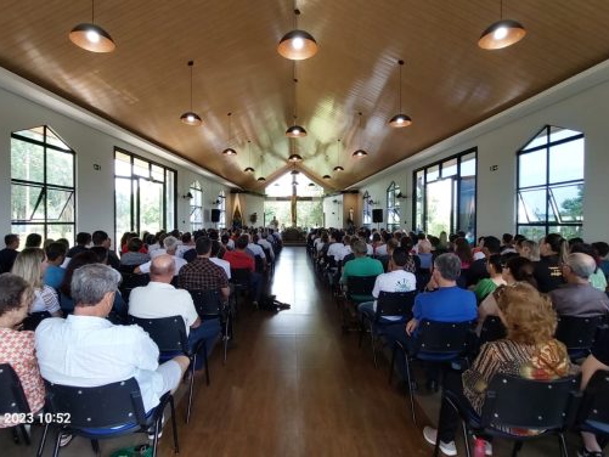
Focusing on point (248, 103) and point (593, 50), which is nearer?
point (593, 50)

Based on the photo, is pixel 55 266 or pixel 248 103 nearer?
pixel 55 266

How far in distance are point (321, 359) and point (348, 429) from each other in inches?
49.0

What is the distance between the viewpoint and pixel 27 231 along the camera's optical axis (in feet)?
19.3

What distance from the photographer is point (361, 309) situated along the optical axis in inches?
158

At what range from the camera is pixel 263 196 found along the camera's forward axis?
25453 millimetres

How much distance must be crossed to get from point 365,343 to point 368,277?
2.46 feet

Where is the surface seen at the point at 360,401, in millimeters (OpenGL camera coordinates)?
(422, -1332, -2947)

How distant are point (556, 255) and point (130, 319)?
14.0 ft

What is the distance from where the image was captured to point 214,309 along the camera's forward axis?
359 cm

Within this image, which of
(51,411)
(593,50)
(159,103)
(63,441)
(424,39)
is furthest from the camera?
(159,103)

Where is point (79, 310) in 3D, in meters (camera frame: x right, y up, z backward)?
(-1.06, -0.39, -1.71)

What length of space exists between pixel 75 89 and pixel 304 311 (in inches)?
199

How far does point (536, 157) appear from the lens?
7.22 metres

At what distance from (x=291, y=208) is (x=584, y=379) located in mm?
22766

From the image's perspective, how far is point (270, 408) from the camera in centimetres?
279

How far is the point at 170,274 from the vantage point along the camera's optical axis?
8.97 ft

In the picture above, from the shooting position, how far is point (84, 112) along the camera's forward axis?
641cm

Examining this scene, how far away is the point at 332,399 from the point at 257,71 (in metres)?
7.21

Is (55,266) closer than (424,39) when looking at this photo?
Yes

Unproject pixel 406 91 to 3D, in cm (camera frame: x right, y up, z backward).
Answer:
(205, 278, -786)

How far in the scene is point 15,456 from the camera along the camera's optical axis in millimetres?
2136

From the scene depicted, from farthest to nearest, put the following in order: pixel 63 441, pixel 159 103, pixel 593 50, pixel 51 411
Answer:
1. pixel 159 103
2. pixel 593 50
3. pixel 63 441
4. pixel 51 411
